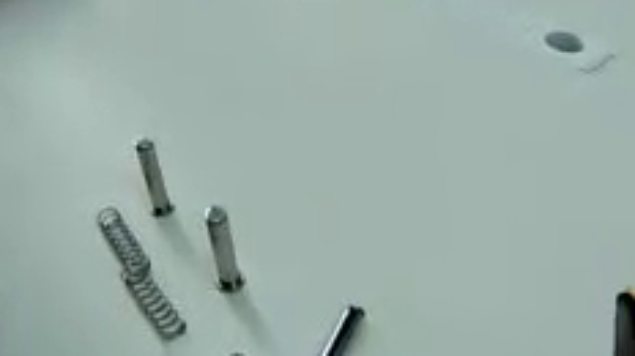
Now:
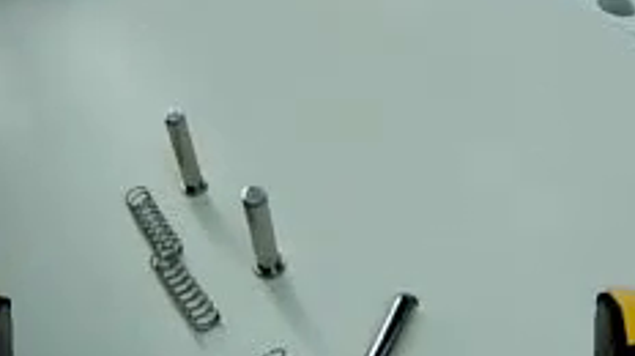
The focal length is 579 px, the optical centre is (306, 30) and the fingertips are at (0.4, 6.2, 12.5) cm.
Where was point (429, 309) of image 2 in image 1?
[376, 320]
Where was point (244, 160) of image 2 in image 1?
[208, 183]
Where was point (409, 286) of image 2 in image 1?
[356, 298]
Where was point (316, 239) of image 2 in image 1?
[274, 257]
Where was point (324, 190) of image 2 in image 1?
[281, 211]
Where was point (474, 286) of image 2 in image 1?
[421, 299]
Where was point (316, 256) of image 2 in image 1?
[274, 273]
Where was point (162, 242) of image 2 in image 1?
[132, 258]
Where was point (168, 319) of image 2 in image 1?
[137, 327]
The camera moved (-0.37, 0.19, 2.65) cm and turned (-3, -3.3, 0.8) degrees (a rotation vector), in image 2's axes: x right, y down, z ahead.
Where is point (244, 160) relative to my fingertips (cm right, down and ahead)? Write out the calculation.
Match in image 1: (208, 183)
Lens distortion: small
With the camera's turn undone = (208, 183) rotated by (3, 3.3, -0.8) degrees = (245, 151)
Shift in y = 151 - 160 = -9 px, too small to triangulate
Depth by eye ≈ 35.8 cm
Right of the camera ≈ -3.9 cm
Down from the camera ≈ 8.2 cm
From the fingertips = (right, down, depth) - fingertips = (-3.9, 8.2, 35.8) - (0.4, 6.2, 12.5) = (-4.3, 2.0, 23.3) cm
Between the fingers? no
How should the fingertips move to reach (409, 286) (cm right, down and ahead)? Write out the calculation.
Match in image 1: (356, 298)
Lens distortion: too large to triangulate
Depth by eye ≈ 26.6 cm
Right of the camera ≈ 5.1 cm
Down from the camera ≈ 12.8 cm
From the fingertips = (right, down, depth) - fingertips = (5.1, 12.8, 26.6) - (0.4, 6.2, 12.5) = (4.7, 6.6, 14.1) cm
Between the fingers? no
